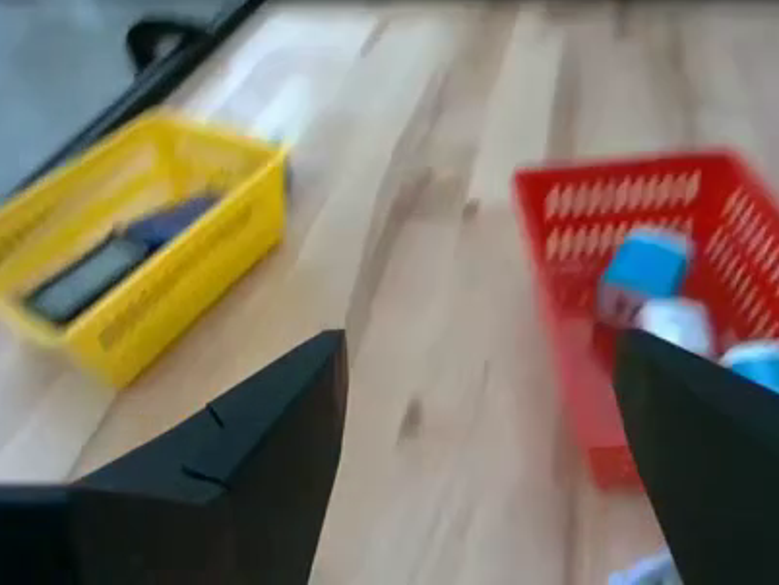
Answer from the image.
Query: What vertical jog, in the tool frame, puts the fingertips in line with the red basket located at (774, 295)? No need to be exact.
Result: 5 centimeters down
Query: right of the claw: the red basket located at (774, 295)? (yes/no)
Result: Yes
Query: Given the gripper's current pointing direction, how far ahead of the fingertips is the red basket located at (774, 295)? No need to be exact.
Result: About 14 centimeters
